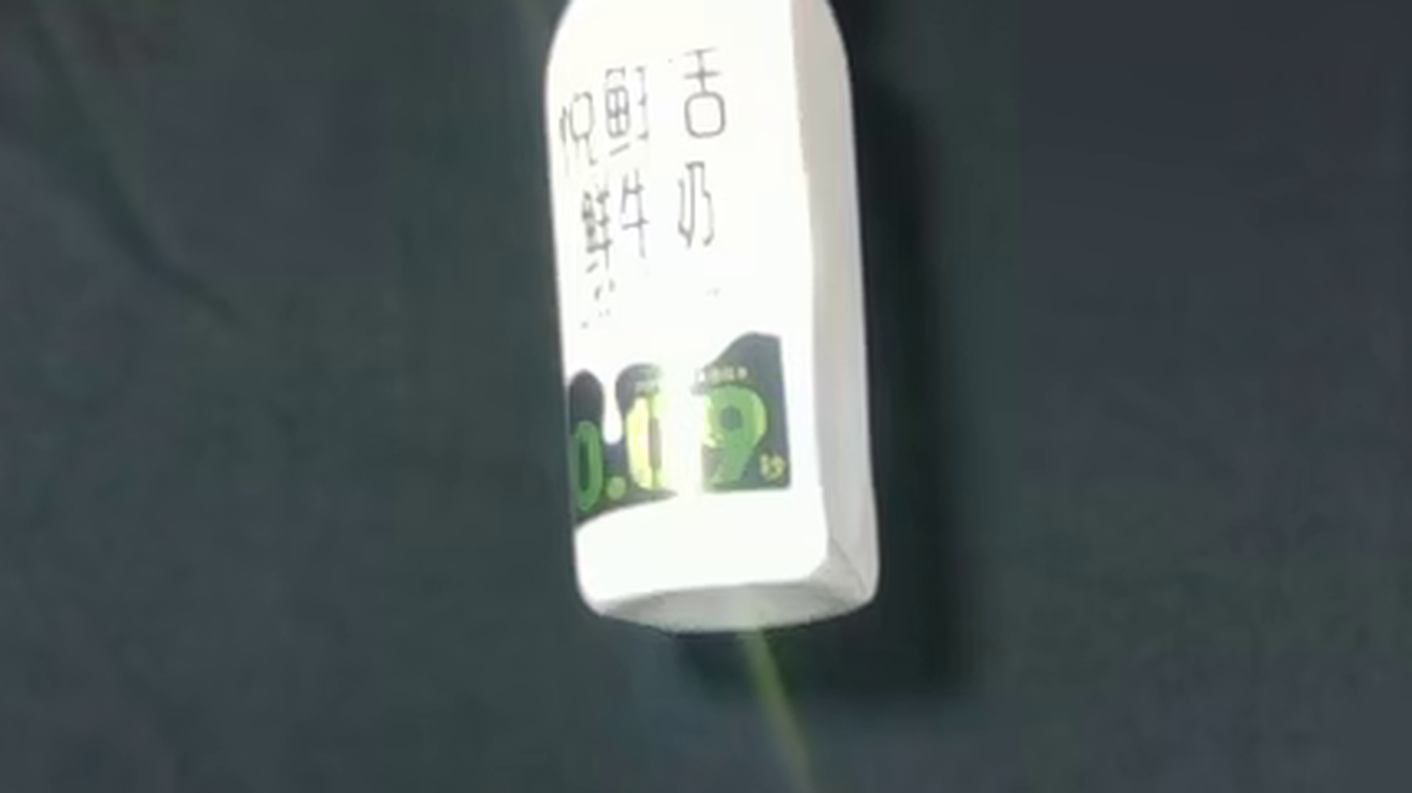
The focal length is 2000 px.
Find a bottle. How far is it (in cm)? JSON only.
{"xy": [706, 284], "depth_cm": 35.2}
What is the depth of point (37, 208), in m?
0.409
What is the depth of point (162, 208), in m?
0.407
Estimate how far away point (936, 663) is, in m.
0.379
